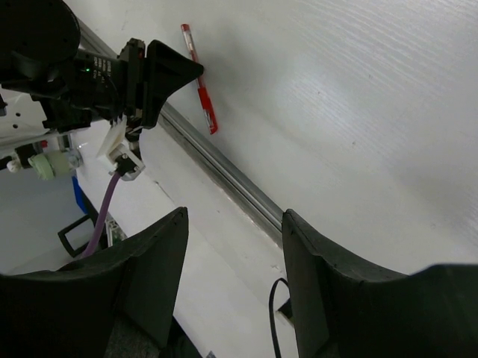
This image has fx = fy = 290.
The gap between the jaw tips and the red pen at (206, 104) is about 28.9 centimetres.
